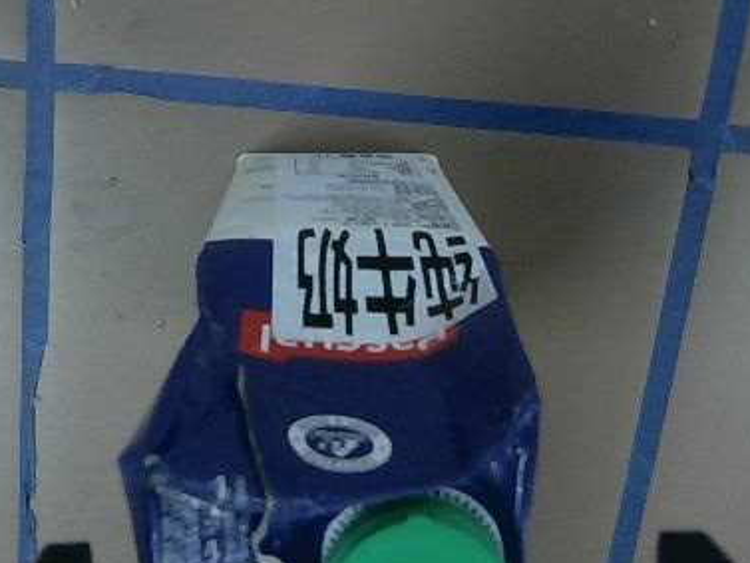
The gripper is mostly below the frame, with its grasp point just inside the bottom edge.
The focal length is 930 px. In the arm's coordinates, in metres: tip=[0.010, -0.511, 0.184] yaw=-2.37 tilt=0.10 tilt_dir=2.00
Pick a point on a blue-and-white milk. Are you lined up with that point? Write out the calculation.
Blue-and-white milk: at (357, 323)
Spot straight below the gripper: (368, 555)
Error right in the picture ≈ 0.000 m
Error up in the picture ≈ 0.027 m
Picture right, in the arm's axes = (cos(yaw), sin(yaw)) = (cos(-2.37), sin(-2.37)) = (-0.717, -0.697)
Picture up, in the arm's axes = (-sin(yaw), cos(yaw)) = (0.697, -0.717)
Move = error right * picture right + error up * picture up = 0.000 * (-0.717, -0.697) + 0.027 * (0.697, -0.717) = (0.019, -0.019) m
Goal = tip + move = (0.010, -0.511) + (0.019, -0.019) = (0.029, -0.530) m
Distance to move = sqrt(0.019^2 + (-0.019)^2) = 0.027 m
Lined up (within 0.02 m)? 0.027 >= 0.02, so no
